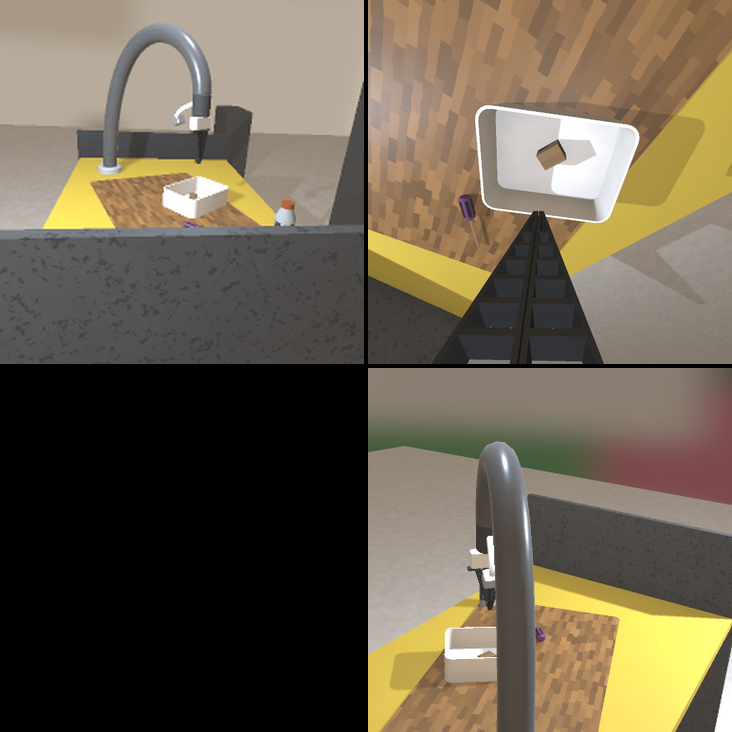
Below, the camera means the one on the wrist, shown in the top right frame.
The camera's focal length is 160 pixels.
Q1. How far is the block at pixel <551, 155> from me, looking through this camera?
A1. 21.3 cm.

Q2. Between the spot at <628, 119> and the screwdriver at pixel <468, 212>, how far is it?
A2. 28.3 cm.

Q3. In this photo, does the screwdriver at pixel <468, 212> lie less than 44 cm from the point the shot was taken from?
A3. Yes.

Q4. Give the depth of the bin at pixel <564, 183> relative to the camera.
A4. 26.2 cm.

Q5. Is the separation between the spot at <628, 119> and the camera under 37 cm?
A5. Yes.

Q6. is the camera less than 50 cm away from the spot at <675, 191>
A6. Yes.

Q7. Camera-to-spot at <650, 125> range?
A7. 21.8 cm.

